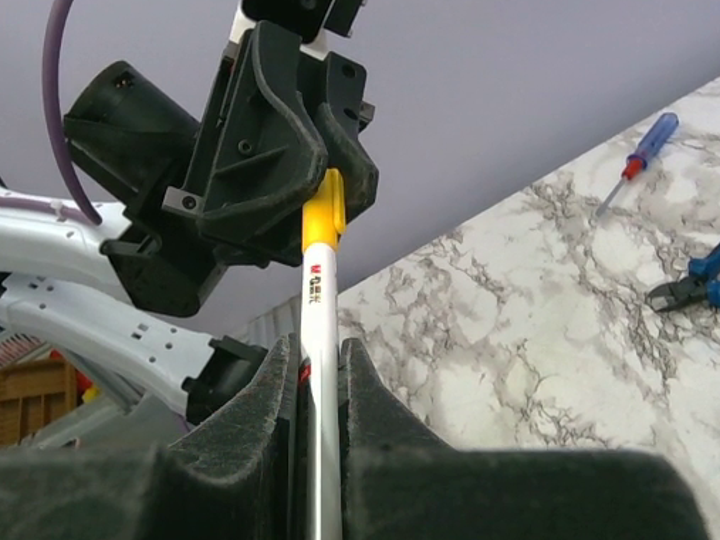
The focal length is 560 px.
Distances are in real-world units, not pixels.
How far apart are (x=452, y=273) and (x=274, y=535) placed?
614 millimetres

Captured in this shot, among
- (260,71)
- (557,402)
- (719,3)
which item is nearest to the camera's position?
(260,71)

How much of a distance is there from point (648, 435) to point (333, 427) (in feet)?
1.252

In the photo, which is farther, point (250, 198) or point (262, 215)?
point (250, 198)

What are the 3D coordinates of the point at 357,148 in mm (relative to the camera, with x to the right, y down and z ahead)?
(-1, -44, 203)

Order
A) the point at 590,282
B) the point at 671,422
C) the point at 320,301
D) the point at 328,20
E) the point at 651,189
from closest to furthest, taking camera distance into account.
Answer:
the point at 320,301
the point at 328,20
the point at 671,422
the point at 590,282
the point at 651,189

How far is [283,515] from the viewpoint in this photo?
8.5 centimetres

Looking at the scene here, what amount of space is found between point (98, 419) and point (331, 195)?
2.550 feet

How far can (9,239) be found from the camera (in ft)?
1.336

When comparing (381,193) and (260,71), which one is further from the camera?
(381,193)

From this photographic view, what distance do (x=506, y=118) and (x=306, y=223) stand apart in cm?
63.1

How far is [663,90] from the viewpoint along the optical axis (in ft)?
2.494

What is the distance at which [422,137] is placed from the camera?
28.80 inches

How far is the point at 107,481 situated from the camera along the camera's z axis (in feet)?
0.113

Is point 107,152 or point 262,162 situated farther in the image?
point 107,152

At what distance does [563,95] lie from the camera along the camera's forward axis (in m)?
0.739

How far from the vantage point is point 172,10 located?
0.596 metres

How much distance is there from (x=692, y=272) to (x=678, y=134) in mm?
264

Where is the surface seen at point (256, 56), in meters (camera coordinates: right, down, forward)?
(-0.044, -0.090, 0.234)

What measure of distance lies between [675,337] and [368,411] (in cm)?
45.0

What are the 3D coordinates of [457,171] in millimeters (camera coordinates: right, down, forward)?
(133, -134, 763)

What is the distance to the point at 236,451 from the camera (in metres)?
0.077

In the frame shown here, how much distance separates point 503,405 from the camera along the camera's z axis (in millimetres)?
493
